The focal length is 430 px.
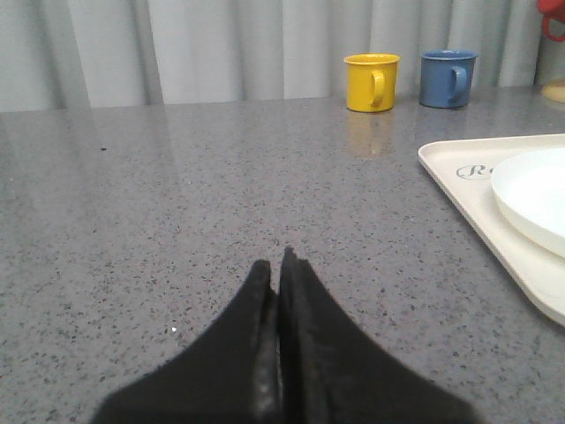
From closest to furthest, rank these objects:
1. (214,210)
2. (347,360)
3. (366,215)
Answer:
(347,360), (366,215), (214,210)

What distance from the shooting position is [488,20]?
0.67 metres

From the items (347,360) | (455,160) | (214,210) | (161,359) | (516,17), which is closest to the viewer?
(347,360)

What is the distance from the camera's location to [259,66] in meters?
0.70

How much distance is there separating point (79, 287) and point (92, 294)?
1.3 cm

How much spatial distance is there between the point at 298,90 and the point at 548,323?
1.781 feet

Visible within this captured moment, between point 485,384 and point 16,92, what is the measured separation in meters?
0.76

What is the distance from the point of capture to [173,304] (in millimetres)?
255

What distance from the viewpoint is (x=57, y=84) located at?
71.3 cm

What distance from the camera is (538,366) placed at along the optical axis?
201 mm

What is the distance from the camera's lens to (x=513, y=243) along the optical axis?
29.1cm

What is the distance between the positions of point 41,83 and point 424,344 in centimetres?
70.4

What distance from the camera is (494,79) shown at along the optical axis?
2.337ft

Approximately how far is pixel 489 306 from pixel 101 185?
349 millimetres

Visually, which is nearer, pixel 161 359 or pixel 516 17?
pixel 161 359

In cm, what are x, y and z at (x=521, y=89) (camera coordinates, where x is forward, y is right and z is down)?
(67.4, 36.7, -15.9)

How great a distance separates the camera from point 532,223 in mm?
275

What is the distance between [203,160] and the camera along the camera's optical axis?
1.545ft

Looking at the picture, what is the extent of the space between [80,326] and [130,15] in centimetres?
54.8

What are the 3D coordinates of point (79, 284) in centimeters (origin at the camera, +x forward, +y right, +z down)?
(27.8, -13.0, 5.9)

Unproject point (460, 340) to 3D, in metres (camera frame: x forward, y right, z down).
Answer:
(0.218, 0.088, 0.074)

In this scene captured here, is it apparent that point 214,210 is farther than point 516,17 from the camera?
No

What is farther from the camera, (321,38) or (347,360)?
(321,38)
